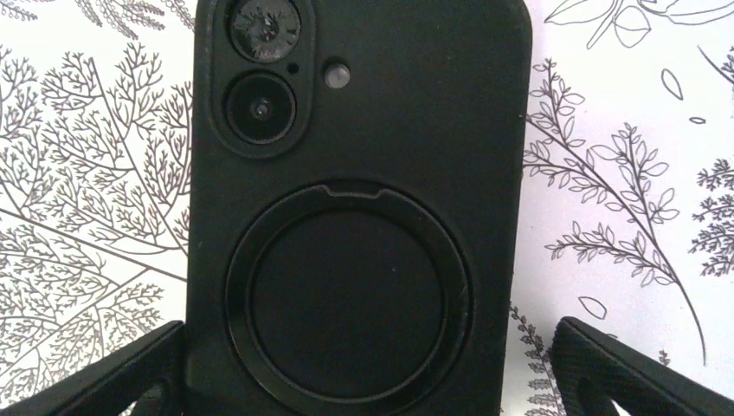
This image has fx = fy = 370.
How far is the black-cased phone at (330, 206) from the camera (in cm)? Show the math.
Real span: about 7.6 cm
Edge pixels: (191, 202), (517, 213)
Span in the image = sqrt((517 - 191)^2 + (213 - 202)^2) = 326 px
Distance = focal length * real span / span in the image = 370 * 7.6 / 326 = 8.6 cm
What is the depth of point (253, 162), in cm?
8.6
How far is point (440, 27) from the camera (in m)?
0.083
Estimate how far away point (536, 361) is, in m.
0.097
